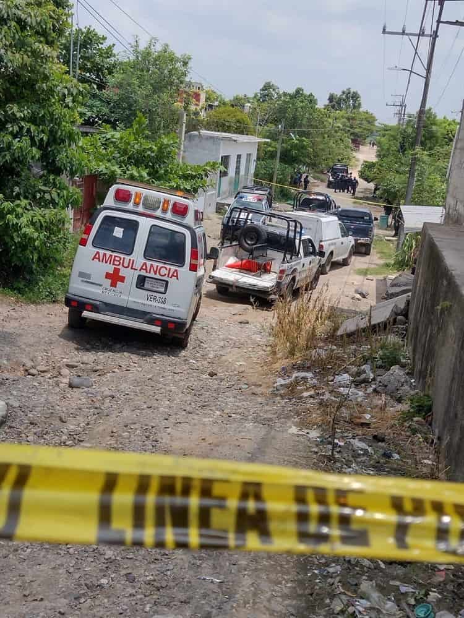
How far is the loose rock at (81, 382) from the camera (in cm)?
838.3
